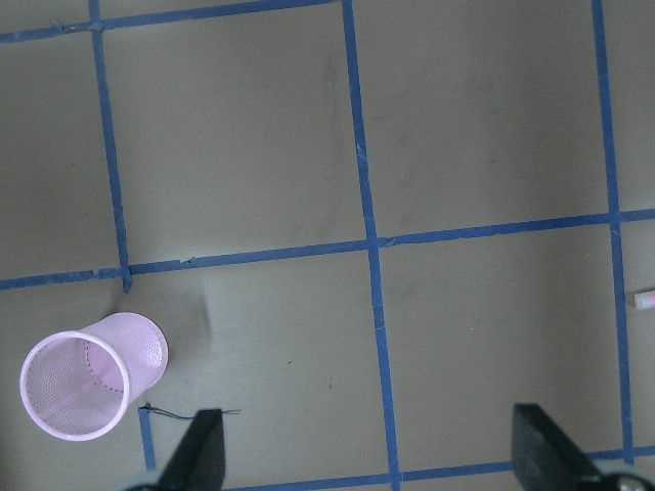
| point x=143, y=347 to point x=476, y=106 straight line (cm) | 38.4 |
| point x=631, y=372 depth from viewpoint (cm) | 47.5 |
| Euclidean distance point x=20, y=70 to point x=631, y=372 (cm) | 67.5 |
| range to point x=143, y=347 (cm) | 42.7 |
